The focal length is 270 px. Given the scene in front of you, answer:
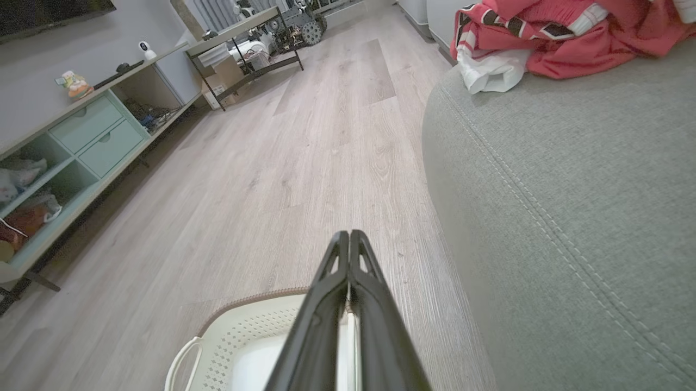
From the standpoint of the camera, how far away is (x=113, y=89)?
1880mm

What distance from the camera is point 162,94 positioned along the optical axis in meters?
1.96

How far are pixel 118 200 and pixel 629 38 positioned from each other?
2.11 metres

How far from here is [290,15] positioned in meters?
2.86

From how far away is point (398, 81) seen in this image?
1.41 meters

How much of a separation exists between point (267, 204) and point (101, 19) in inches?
93.17

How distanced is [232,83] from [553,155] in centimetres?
244.5

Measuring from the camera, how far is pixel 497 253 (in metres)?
0.25

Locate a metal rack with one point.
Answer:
[255, 25]

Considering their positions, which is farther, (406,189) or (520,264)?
(406,189)

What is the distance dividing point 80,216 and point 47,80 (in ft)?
2.85

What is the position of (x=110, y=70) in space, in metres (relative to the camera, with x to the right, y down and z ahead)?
(-1.780, -0.939, 1.972)

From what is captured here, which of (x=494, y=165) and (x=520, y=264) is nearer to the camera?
(x=520, y=264)

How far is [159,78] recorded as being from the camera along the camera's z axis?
6.168 feet

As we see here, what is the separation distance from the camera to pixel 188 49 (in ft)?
6.38

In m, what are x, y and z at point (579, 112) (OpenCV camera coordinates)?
(0.219, -0.079, 0.252)

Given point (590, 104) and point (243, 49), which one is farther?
point (243, 49)

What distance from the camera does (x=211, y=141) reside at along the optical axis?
5.693 ft
